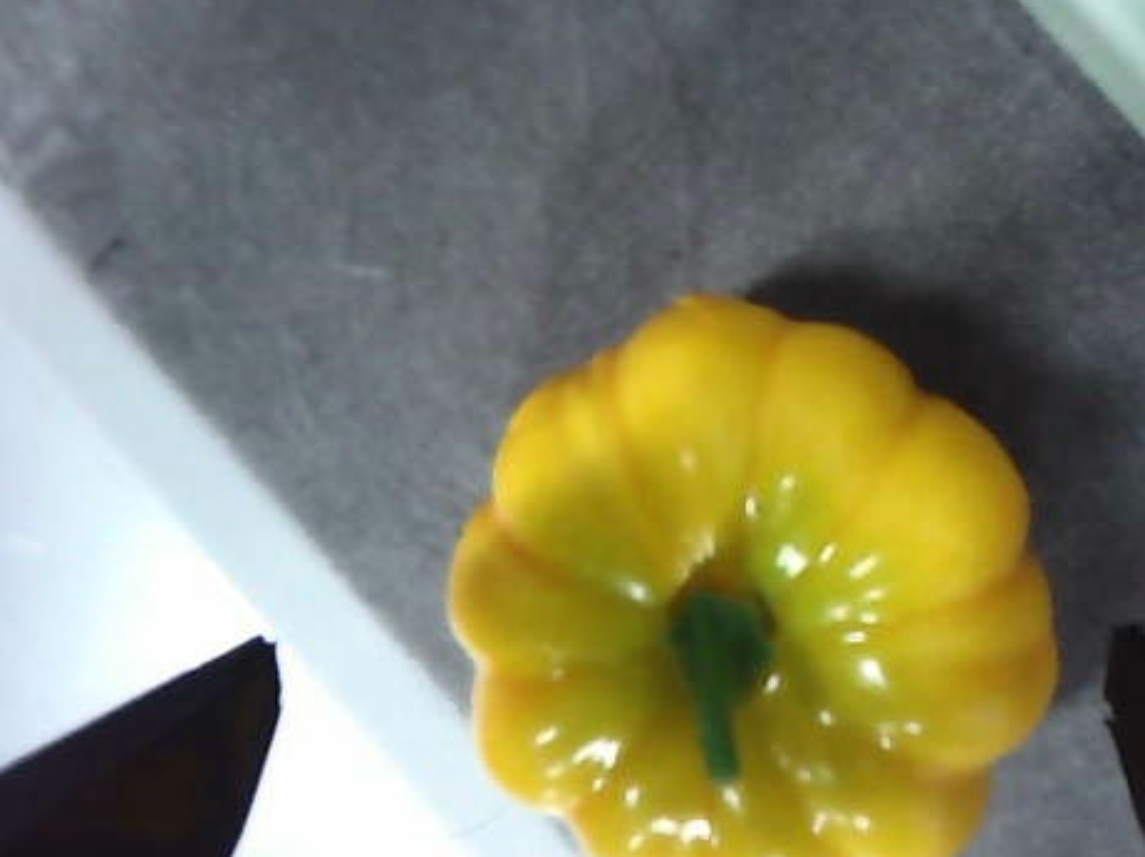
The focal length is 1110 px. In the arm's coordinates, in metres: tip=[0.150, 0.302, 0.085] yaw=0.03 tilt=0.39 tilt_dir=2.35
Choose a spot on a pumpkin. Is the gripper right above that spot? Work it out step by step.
Pumpkin: pixel (747, 603)
Going straight down, the gripper lands at: (716, 649)
Offset right in the image ≈ 0.003 m
Offset up in the image ≈ 0.005 m
Image right, in the arm's axes = (cos(yaw), sin(yaw)) = (cos(0.03), sin(0.03)) = (1.000, 0.030)
Image up, in the arm's axes = (-sin(yaw), cos(yaw)) = (-0.030, 1.000)
Move = offset right · image right + offset up · image up = 0.003 · (1.000, 0.030) + 0.005 · (-0.030, 1.000) = (0.003, 0.005) m
Goal = tip + move = (0.150, 0.302) + (0.003, 0.005) = (0.153, 0.307) m
Length of the move = √(0.003² + 0.005²) = 0.006 m
Lined up (within 0.02 m)? 0.006 < 0.02, so yes
